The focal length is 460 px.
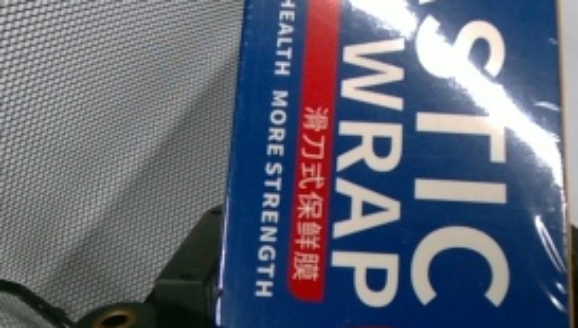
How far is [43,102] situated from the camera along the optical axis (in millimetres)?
355

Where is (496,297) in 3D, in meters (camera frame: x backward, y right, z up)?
(-0.058, 0.028, -0.018)

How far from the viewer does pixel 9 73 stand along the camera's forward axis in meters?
0.37

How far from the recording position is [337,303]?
6.1 cm

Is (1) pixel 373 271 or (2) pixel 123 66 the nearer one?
(1) pixel 373 271

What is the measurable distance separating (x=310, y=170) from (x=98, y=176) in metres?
0.29

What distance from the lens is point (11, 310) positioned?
0.26 m

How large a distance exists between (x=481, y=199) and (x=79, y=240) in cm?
29.3

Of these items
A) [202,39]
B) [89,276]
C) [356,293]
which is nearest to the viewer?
[356,293]

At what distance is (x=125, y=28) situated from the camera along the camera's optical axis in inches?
14.64

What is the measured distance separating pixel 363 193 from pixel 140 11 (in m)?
0.36

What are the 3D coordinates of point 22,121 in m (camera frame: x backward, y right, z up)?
(-0.351, -0.189, 0.029)

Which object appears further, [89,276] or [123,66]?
[123,66]

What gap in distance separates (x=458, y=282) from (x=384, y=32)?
0.126 ft

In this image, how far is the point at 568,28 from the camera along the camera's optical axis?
12.05 inches

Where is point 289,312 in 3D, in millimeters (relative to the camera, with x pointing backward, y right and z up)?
(-61, 0, -20)

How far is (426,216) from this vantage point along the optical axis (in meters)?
0.06

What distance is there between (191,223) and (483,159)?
251 mm

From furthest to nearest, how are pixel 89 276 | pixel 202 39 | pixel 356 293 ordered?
pixel 202 39 > pixel 89 276 > pixel 356 293

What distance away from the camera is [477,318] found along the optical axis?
0.06 m

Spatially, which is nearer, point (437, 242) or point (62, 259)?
point (437, 242)

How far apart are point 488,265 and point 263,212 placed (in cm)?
3.2

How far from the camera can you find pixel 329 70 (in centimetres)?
6.9
